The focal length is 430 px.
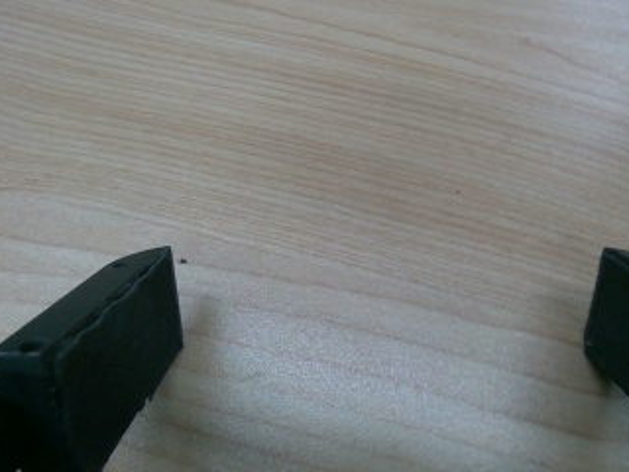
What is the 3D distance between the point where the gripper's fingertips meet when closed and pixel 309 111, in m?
0.049

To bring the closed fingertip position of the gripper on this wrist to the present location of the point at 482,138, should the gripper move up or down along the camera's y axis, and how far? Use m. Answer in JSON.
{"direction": "up", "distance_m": 0.034}

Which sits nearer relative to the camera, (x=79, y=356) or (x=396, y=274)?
(x=79, y=356)

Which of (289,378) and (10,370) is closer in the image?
(10,370)

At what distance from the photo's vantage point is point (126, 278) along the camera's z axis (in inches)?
2.86

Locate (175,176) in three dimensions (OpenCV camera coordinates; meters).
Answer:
(-0.037, -0.016, 0.118)

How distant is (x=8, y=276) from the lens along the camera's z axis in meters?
0.107

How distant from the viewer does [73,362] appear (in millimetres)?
58

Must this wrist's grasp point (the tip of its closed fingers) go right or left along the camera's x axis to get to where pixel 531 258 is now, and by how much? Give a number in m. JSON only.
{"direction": "right", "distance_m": 0.036}

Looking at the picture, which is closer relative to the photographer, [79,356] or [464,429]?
[79,356]

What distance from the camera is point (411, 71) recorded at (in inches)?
5.10

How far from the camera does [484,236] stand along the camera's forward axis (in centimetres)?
10.3

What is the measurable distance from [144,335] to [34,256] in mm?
55

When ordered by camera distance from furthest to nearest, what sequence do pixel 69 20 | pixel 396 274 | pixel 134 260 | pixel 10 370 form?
1. pixel 69 20
2. pixel 396 274
3. pixel 134 260
4. pixel 10 370

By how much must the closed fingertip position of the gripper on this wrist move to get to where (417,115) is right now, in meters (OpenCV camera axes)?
(0.013, -0.041, 0.010)

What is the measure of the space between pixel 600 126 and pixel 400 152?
5.9cm

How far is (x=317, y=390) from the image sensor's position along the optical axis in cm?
9.0

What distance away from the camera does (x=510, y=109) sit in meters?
0.121

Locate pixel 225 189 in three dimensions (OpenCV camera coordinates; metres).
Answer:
(-0.023, -0.012, 0.115)

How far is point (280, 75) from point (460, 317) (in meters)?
0.089

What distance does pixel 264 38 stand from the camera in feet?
0.461

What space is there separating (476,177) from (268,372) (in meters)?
0.072

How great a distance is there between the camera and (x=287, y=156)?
0.118 metres

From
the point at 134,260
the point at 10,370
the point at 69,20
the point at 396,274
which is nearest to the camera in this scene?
the point at 10,370

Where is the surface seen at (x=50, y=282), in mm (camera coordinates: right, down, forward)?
(-63, 11, 106)

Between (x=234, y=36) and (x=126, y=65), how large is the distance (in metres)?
0.035

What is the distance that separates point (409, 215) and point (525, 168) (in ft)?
0.117
